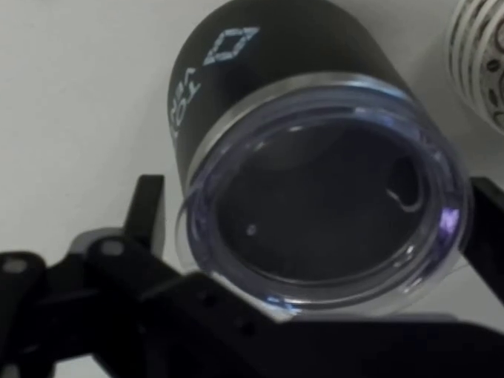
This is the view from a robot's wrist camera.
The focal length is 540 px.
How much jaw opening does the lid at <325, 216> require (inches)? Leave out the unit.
3.0

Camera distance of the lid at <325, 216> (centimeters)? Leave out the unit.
16.5

